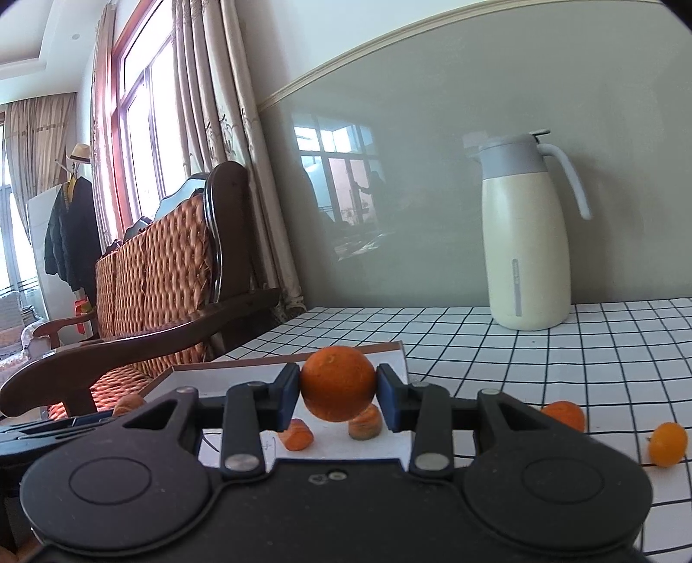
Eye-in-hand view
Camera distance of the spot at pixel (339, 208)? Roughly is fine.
~27 in
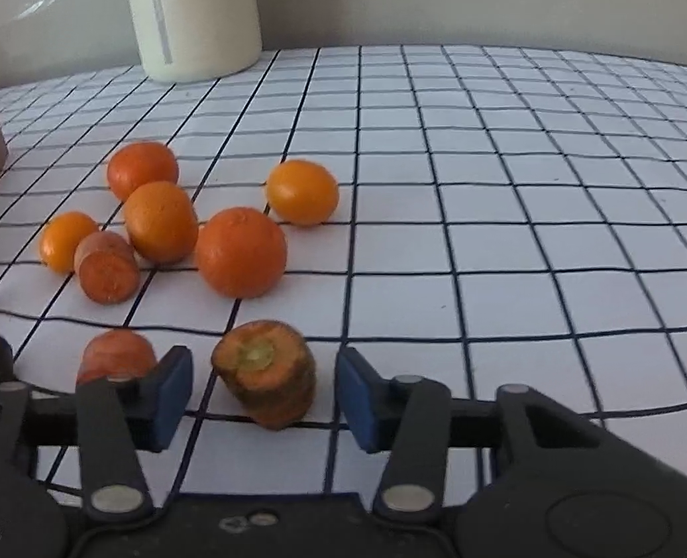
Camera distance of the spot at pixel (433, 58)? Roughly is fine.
~19 in
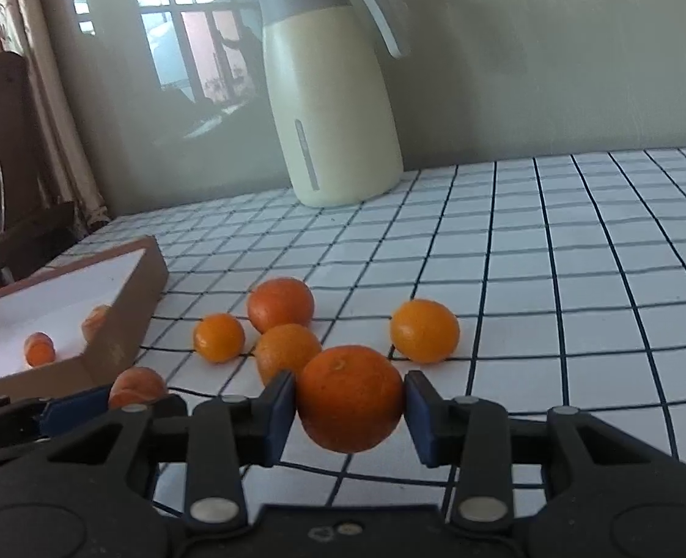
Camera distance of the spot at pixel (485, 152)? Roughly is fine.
~21 in
